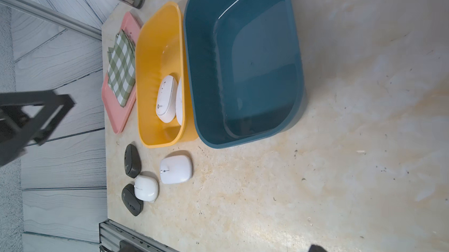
Prompt: Tool tip moves 45 centimetres along its heading. Still short of the white mouse located at x=146, y=186 afterwards?
Response: No

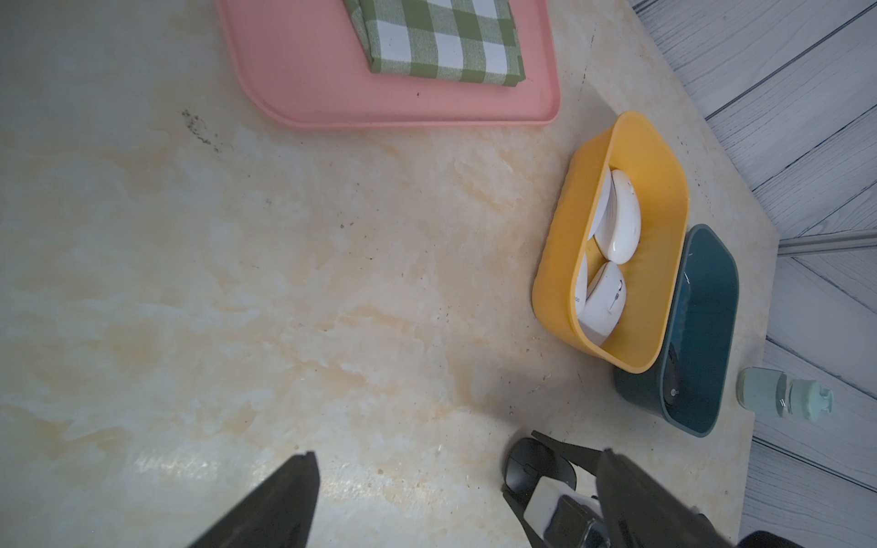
Prompt: Tool tip moves 15 centimetres along its heading. Still short of the yellow box located at x=631, y=149 afterwards?
Response: Yes

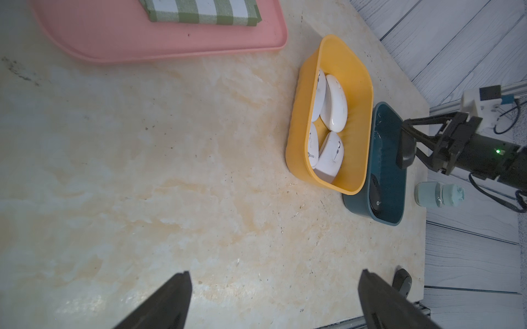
Prompt: Tool tip moves 49 centimetres along its heading. Still short of the yellow box located at x=333, y=57 afterwards?
Response: No

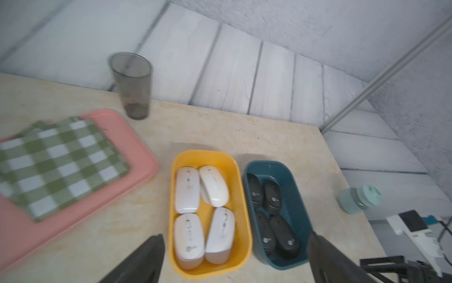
Prompt: Tool tip moves 40 centimetres along its heading. Still short of the matte black oval wireless mouse located at x=253, y=181 afterwards?
Response: No

